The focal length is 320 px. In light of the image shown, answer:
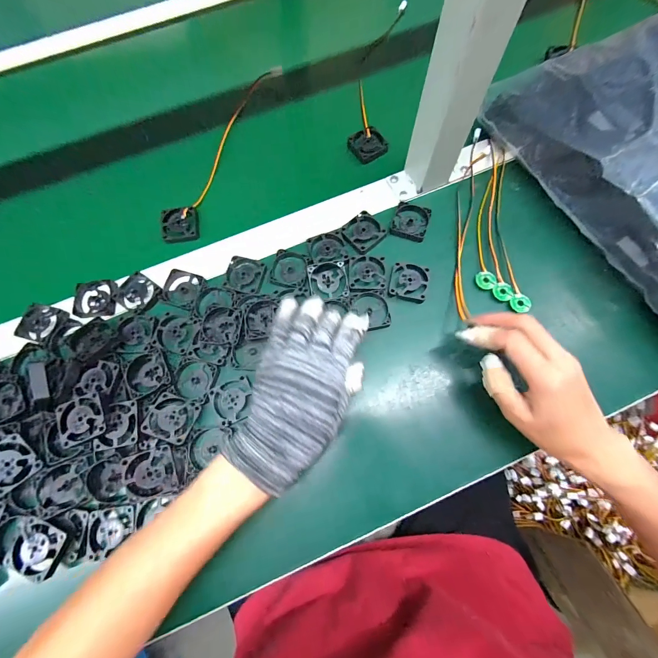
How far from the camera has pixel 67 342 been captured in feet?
1.065

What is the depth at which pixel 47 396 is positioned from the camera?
29.6cm

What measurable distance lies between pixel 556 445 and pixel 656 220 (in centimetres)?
22.5

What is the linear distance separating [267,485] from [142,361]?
0.190 metres

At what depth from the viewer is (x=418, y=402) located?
0.322 metres

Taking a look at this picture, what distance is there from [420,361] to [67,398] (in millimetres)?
343

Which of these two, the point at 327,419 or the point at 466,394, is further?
the point at 466,394

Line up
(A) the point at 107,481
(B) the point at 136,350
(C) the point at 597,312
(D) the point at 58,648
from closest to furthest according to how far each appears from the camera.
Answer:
1. (D) the point at 58,648
2. (A) the point at 107,481
3. (B) the point at 136,350
4. (C) the point at 597,312

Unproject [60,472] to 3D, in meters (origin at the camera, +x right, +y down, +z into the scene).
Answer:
(-0.249, 0.134, 0.301)

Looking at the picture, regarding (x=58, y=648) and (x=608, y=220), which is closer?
(x=58, y=648)

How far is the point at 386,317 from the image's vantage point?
0.341m

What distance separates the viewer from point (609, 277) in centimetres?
34.7

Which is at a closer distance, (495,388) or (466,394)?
(495,388)

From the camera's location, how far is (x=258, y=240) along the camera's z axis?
37.4cm

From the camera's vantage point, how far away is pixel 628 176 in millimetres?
304

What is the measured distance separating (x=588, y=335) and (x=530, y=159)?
0.220 m

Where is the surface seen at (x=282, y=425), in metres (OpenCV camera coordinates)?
(-0.035, 0.072, 0.242)

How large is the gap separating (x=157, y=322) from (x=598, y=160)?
18.34 inches

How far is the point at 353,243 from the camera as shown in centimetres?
36.4

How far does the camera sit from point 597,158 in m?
0.310

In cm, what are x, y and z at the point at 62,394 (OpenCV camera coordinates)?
(-25.0, 6.2, 30.4)

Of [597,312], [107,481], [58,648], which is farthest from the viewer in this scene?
[597,312]

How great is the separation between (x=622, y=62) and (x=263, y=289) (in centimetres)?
41.7
